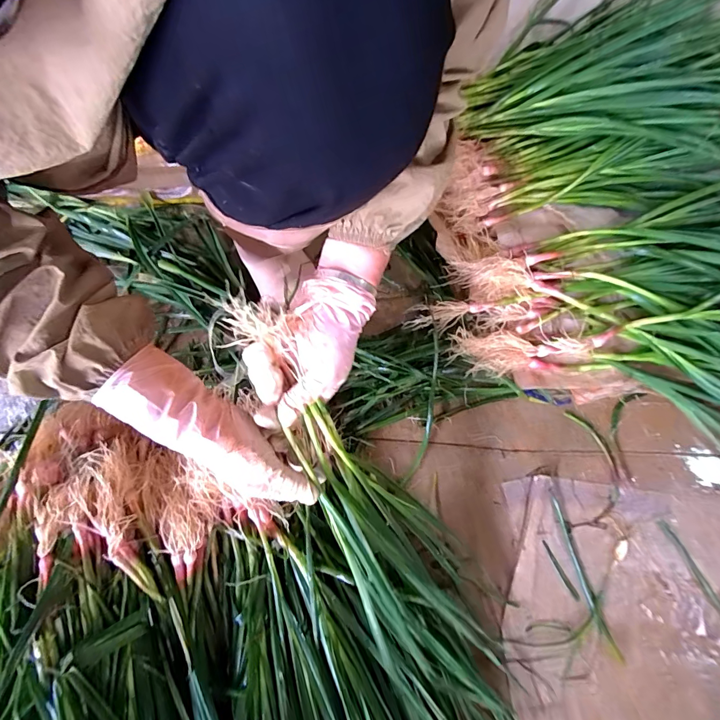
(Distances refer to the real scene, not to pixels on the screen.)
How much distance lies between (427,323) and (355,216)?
0.873 feet

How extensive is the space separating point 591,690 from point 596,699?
0.012 m

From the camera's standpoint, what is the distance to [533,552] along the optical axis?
1.787 ft

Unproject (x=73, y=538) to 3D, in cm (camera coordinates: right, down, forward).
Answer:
(-30.6, 19.0, 41.9)

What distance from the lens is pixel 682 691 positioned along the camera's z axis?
50.3 cm

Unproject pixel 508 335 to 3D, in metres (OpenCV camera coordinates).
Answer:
(0.213, -0.036, 0.563)

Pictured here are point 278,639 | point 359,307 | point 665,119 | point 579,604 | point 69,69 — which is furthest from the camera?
point 665,119

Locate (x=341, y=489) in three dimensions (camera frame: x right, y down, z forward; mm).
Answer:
(-18, 129, 392)

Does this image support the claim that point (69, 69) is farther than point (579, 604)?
No

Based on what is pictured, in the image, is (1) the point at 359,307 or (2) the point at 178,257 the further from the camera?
(2) the point at 178,257

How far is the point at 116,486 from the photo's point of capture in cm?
45.9

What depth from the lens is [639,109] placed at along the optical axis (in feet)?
1.969

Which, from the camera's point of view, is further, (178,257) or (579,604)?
(178,257)

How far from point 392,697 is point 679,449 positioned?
1.724 feet

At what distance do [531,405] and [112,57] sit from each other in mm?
599

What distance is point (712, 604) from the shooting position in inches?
20.69

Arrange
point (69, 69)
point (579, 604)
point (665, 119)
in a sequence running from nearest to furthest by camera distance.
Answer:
point (69, 69) < point (579, 604) < point (665, 119)

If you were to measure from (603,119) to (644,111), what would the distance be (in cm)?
5.5

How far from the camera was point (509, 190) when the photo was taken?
2.019 feet

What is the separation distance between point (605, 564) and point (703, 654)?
14.6 centimetres

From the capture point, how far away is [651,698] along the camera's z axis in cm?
50.1

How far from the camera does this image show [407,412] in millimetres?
585

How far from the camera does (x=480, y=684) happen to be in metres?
0.495
